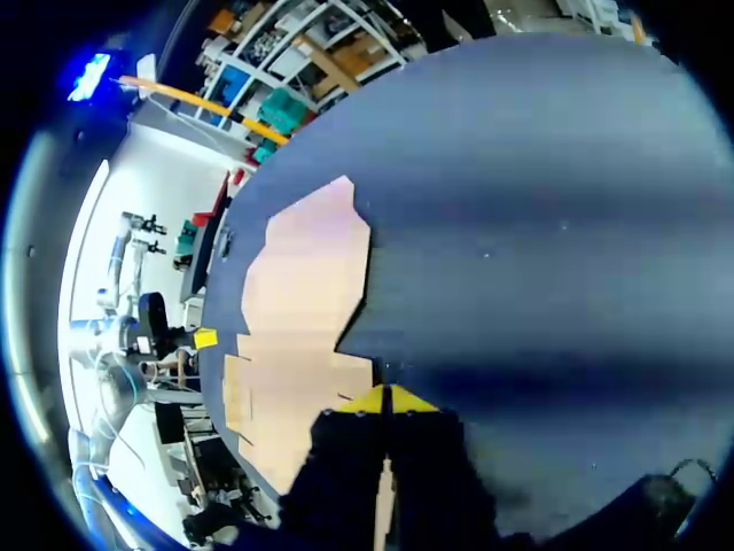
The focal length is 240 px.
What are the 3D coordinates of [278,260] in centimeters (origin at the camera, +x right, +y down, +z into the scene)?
(-14.1, -4.6, 29.7)

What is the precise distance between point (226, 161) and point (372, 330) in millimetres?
3625

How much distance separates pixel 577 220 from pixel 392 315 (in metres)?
0.142

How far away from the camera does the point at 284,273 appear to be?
278 mm

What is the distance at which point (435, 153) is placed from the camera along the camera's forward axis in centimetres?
17.8

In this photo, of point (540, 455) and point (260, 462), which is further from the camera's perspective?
point (260, 462)

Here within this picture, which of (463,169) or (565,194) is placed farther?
(463,169)

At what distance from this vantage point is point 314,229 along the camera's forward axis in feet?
0.844

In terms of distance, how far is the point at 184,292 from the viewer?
1.338m

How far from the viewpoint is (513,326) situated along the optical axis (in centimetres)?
12.2

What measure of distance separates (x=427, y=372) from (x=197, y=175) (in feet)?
12.080

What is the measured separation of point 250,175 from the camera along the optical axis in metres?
2.811

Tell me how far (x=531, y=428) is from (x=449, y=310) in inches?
3.57

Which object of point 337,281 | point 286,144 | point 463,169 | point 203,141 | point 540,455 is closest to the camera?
point 540,455

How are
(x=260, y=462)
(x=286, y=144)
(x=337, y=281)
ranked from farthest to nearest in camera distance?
(x=286, y=144) → (x=260, y=462) → (x=337, y=281)

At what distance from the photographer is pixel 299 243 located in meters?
0.270

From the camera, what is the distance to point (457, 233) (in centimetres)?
15.4

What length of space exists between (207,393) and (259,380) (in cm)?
42.5

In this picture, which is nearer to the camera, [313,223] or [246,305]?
[313,223]

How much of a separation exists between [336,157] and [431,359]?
268 millimetres

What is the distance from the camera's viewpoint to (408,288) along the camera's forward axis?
6.66 inches

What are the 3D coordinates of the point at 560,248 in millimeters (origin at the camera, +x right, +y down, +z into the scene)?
(102, -27, 110)

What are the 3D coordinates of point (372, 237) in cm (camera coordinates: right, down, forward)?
(-1.0, -4.9, 20.1)
